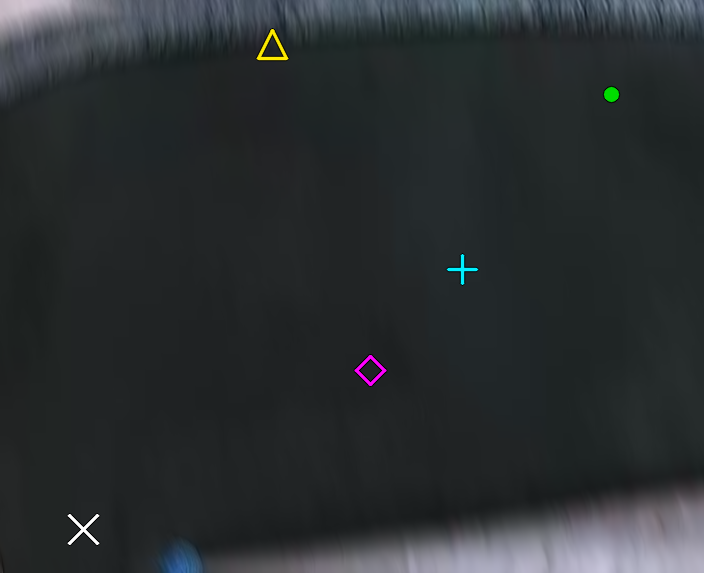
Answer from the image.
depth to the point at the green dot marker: 16.4 centimetres.
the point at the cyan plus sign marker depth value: 16.2 centimetres.
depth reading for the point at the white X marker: 18.2 centimetres.
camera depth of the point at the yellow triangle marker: 19.4 centimetres.
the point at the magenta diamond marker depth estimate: 16.5 centimetres.
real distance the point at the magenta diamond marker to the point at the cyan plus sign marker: 3.5 centimetres.
